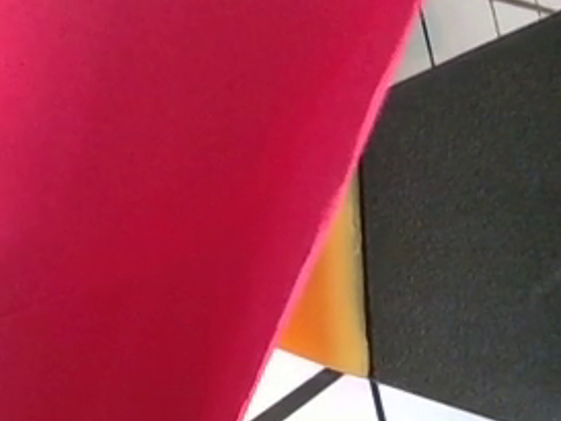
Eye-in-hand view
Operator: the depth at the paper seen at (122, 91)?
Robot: Approximately 11.0cm.
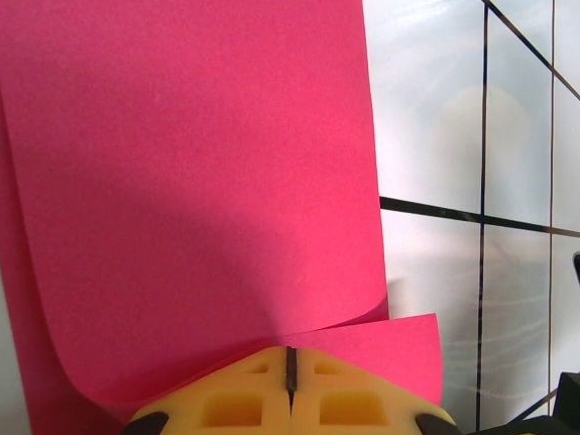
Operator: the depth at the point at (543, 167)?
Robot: Approximately 23.6cm.
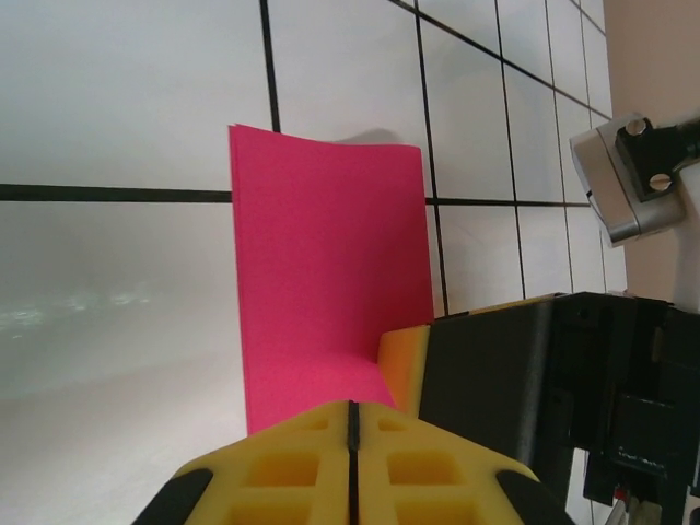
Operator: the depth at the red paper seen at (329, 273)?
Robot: Approximately 17.4cm.
